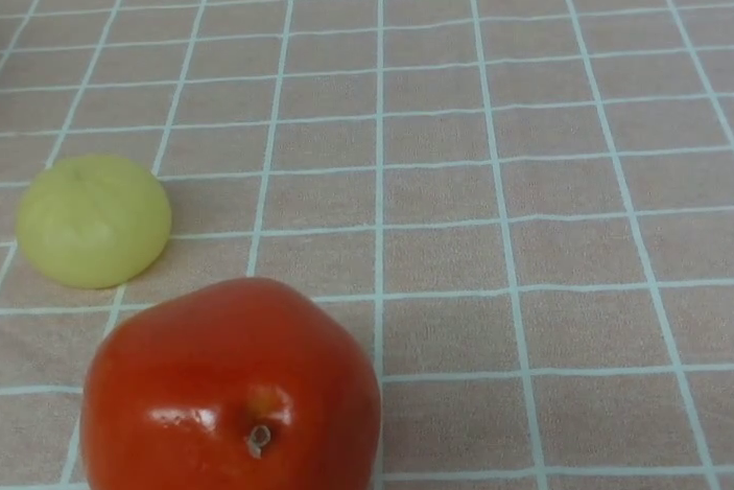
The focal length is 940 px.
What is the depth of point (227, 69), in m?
0.468
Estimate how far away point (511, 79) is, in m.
0.439
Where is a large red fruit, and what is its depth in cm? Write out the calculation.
Position in the image: (229, 436)
Endpoints: (89, 481), (374, 374)
Span in the image = sqrt((374 - 89)^2 + (481 - 374)^2) = 304 px
Real span ≈ 7.7 cm
Distance from the camera = focal length * real span / span in the image = 940 * 7.7 / 304 = 23.8 cm
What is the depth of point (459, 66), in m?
0.452
